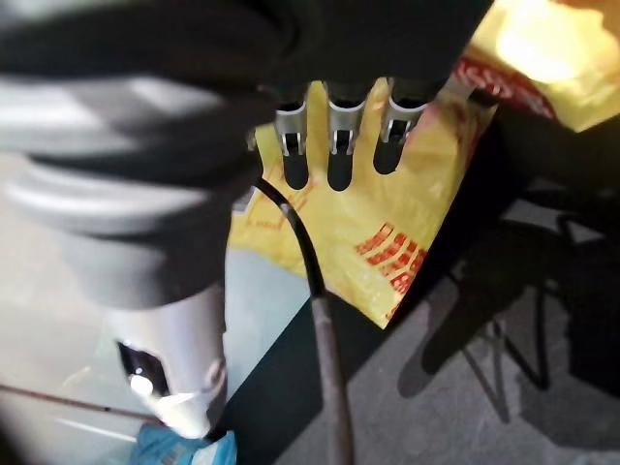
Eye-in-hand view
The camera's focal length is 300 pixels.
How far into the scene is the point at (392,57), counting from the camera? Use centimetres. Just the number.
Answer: 7.2
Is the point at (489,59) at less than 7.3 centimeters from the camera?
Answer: no
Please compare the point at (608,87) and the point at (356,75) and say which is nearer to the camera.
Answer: point at (356,75)
